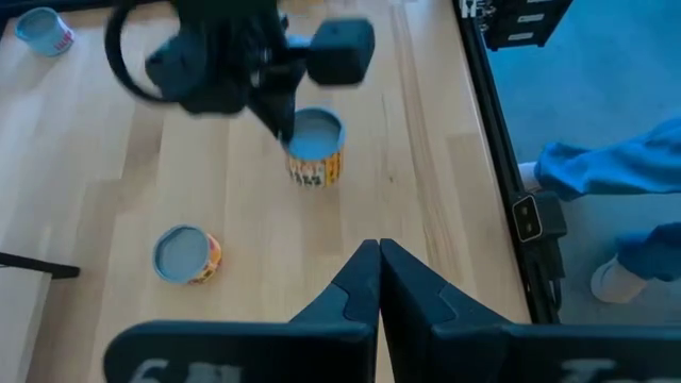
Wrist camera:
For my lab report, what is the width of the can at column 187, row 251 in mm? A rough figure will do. 71 mm
